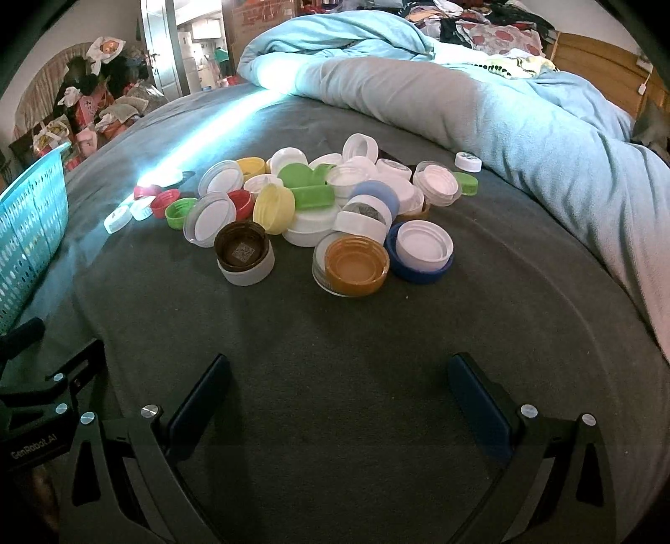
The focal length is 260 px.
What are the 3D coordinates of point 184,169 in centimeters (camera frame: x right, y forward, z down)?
(-18.7, 25.5, -13.9)

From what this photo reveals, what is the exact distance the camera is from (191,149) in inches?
11.96

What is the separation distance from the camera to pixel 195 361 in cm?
11.3

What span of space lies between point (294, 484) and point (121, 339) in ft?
0.43

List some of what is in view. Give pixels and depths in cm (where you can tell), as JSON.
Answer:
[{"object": "dark grey bed sheet", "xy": [335, 334], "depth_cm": 12.4}, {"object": "wooden headboard", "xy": [594, 55]}, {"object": "rumpled pale blue duvet", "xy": [523, 125], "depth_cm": 17.1}]

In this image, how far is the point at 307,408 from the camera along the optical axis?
0.334 feet

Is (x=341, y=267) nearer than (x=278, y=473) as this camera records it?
No

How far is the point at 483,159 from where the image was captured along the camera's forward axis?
0.730ft

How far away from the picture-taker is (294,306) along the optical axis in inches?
5.29

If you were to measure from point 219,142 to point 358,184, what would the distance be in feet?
0.89

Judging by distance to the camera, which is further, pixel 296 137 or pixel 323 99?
pixel 323 99

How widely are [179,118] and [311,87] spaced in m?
0.37

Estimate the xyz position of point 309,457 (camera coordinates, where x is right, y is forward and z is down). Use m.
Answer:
(-0.011, 0.088, 0.072)

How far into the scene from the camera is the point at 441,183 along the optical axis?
19.0cm

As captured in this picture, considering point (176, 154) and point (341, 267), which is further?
point (176, 154)

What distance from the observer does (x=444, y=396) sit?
0.10 meters

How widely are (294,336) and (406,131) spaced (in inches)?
12.70

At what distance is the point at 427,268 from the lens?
137mm
